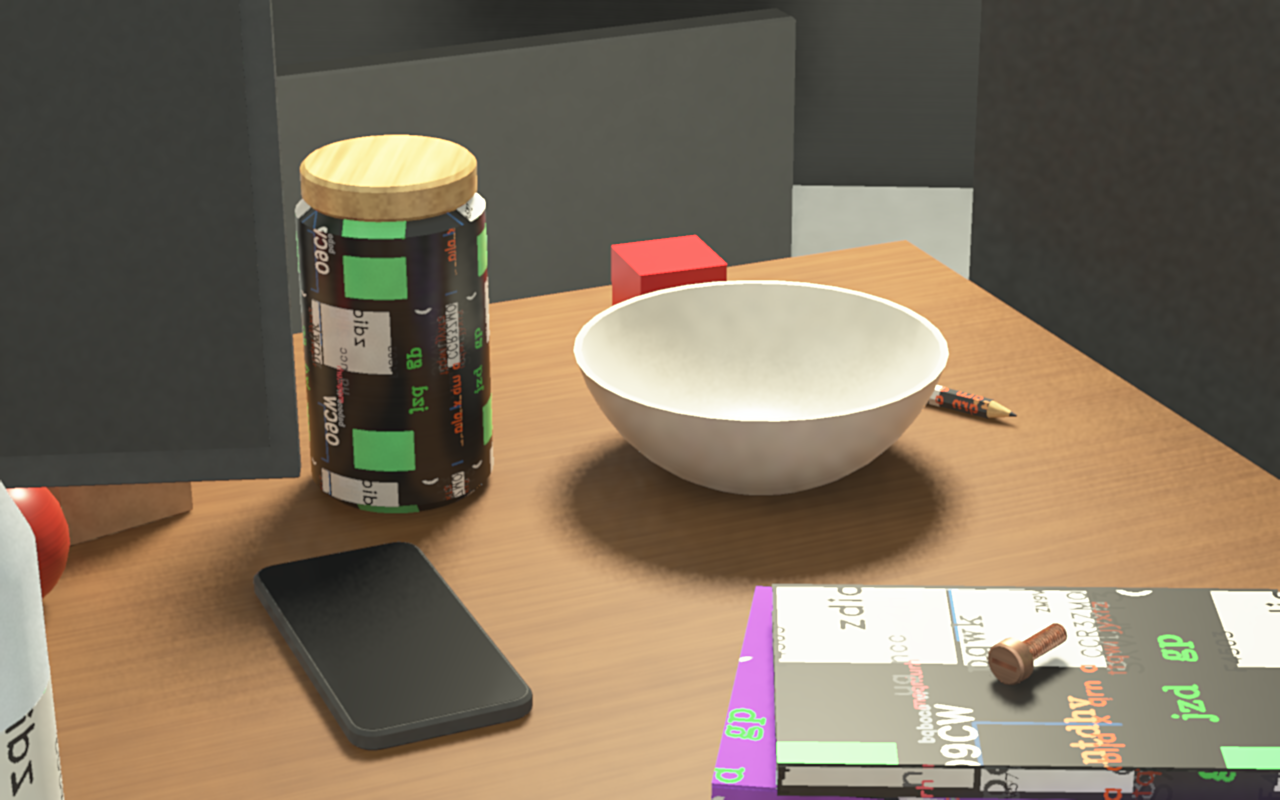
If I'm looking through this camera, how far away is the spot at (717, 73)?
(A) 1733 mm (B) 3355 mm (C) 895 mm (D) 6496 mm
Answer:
(B)
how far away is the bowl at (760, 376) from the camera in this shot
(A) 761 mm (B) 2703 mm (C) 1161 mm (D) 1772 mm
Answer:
(C)
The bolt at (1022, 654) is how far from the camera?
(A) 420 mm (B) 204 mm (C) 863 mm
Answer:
(C)
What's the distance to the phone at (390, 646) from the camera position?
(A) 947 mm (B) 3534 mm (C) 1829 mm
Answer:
(A)
